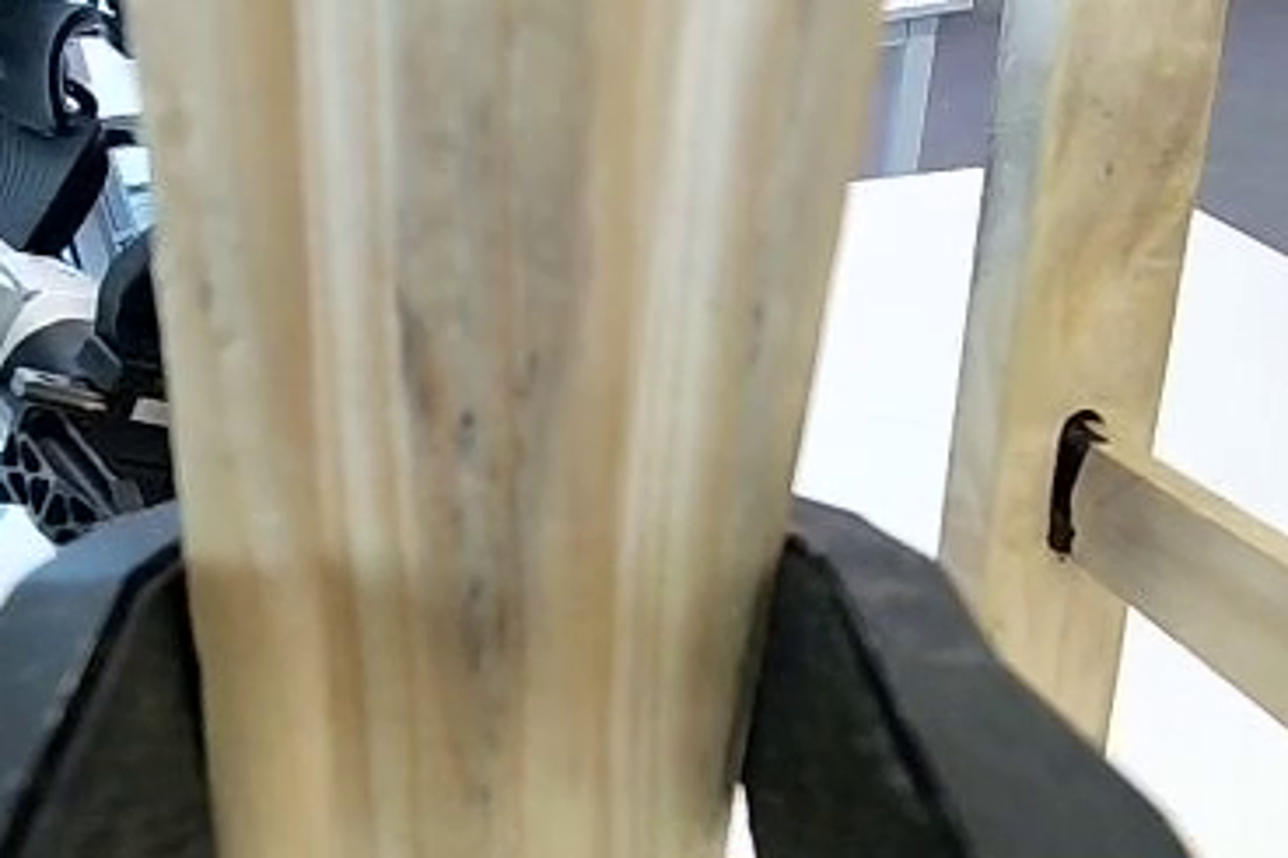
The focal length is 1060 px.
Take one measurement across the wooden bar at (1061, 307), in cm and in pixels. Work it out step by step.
True size ≈ 3.5 cm
Endpoints: (969, 296), (1171, 321)
Size in the image = √((1171 - 969)² + (321 - 296)²) = 204 px
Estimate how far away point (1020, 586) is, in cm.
20.7
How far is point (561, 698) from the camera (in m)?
0.077
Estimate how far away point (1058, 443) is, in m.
0.196
